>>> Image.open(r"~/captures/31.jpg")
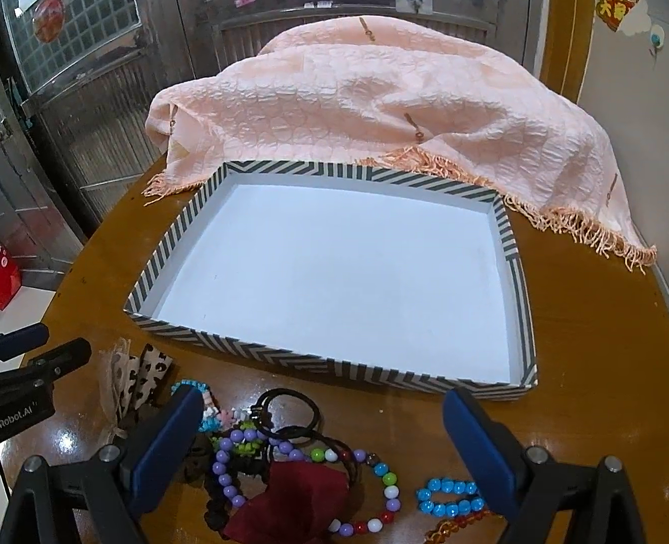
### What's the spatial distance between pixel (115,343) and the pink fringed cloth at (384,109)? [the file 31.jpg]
Somewhere around 442 mm.

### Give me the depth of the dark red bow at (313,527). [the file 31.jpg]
About 130 mm.

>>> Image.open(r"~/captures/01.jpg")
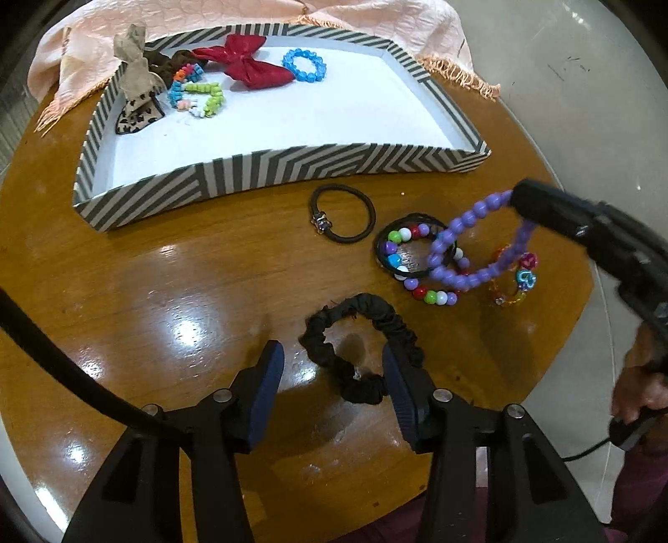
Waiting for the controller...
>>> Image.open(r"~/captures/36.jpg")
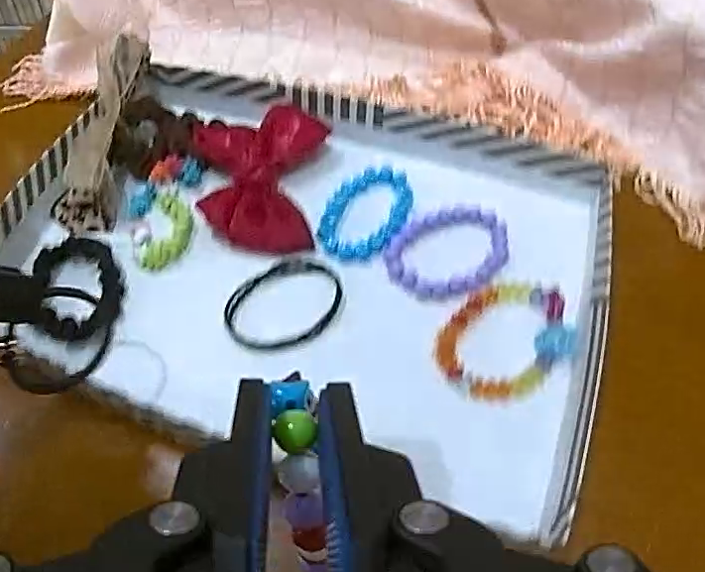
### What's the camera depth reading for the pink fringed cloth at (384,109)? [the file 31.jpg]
About 395 mm.

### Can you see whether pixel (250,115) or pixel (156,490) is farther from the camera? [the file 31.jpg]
Pixel (250,115), it's more distant.

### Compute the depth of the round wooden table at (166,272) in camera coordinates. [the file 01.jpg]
About 124 mm.

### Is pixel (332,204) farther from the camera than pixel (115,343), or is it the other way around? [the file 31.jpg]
Pixel (332,204) is the farther one.

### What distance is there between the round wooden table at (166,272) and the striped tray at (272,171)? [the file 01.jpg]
My estimate is 84 mm.

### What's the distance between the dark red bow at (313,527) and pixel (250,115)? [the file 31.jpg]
Around 474 mm, point to point.

